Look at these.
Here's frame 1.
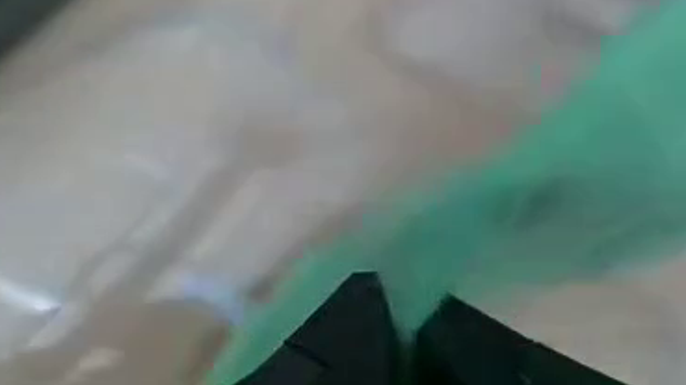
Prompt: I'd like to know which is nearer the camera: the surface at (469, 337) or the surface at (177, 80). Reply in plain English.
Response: The surface at (469, 337) is in front.

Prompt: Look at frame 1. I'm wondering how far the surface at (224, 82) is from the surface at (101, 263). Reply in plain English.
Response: It's about 2.5 in.

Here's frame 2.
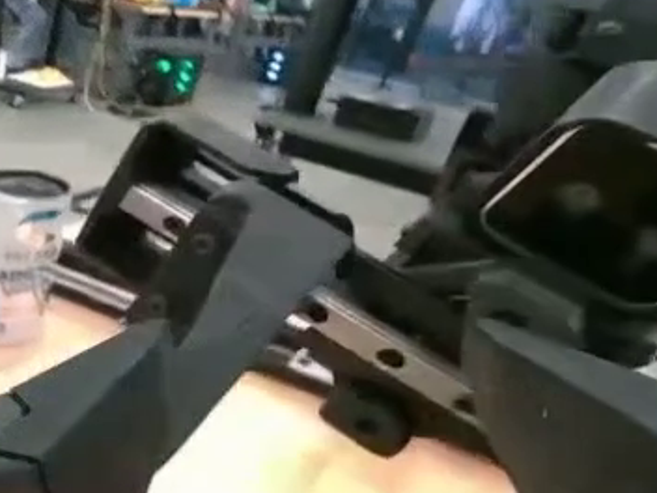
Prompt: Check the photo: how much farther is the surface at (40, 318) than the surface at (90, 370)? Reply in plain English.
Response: By about 14.1 in.

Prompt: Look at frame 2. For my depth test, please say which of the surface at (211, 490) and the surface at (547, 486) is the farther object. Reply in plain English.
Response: I think the surface at (211, 490).

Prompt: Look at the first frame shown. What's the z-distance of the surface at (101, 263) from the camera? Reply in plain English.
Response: Close to 6.0 in.

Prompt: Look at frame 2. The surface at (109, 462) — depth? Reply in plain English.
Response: It's roughly 2.9 in from the lens.

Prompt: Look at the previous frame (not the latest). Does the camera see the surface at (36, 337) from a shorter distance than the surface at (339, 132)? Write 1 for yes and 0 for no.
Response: 1

